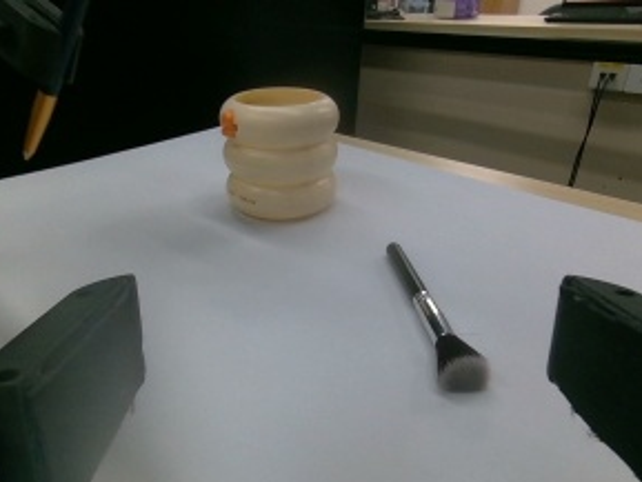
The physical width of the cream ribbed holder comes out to 98 mm.
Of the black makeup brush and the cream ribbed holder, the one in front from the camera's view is the black makeup brush.
